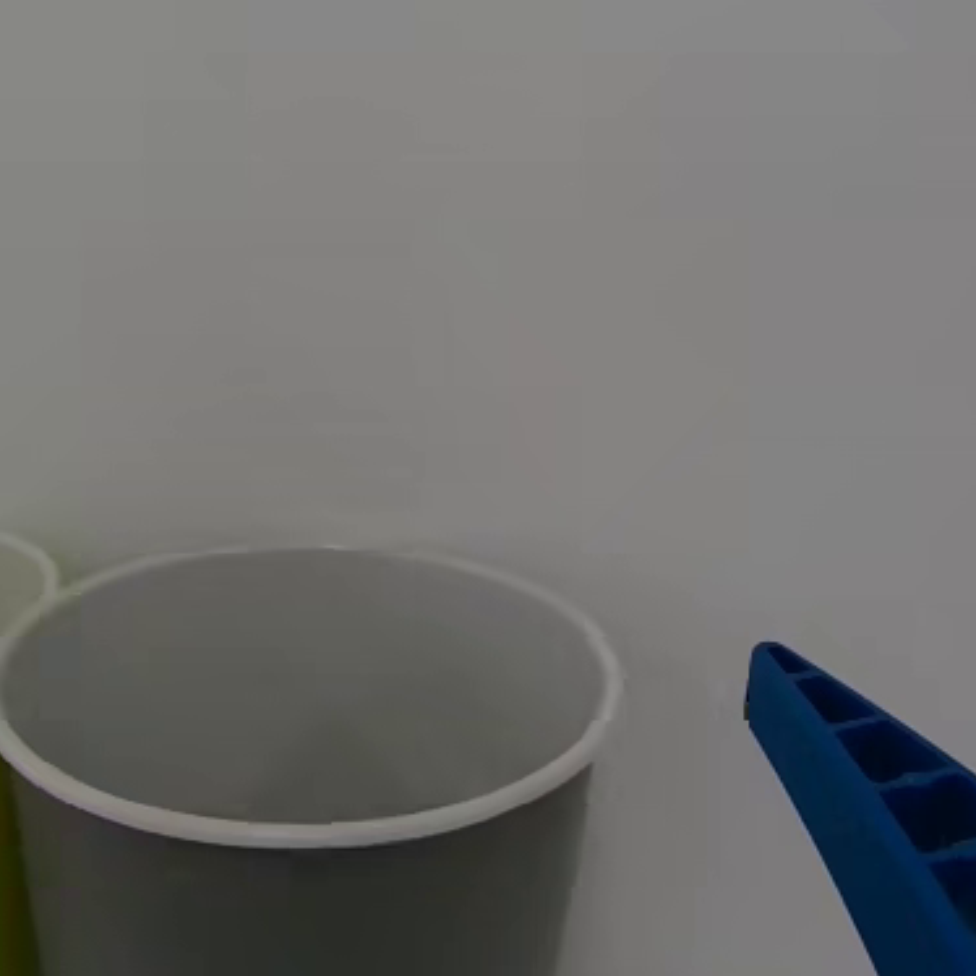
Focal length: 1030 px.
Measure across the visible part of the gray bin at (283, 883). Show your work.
Physical span ~ 16.3 cm
Edges: (32, 884), (570, 884)
Apparent span = 570 - 32 = 538 px
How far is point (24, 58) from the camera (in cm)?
42.3
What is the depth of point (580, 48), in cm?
38.9
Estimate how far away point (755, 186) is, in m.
0.39
